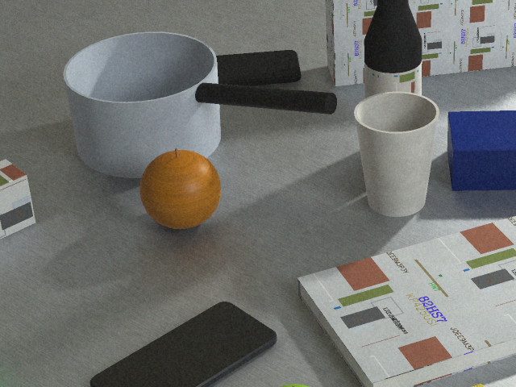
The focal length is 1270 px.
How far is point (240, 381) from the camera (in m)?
1.101
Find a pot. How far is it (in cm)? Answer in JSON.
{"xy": [162, 120], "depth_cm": 135.3}
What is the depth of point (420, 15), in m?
1.500
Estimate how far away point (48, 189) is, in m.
1.382
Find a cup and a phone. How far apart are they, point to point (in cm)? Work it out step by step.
Cup: at (397, 152), depth ≈ 124.5 cm
Phone: at (193, 351), depth ≈ 112.6 cm
Offset across the image ≈ 26.4 cm
Depth offset = 124.5 − 112.6 = 11.9 cm
Total distance = √(offset across the image² + depth offset²) = √(26.4² + 11.9²) = 29.0 cm
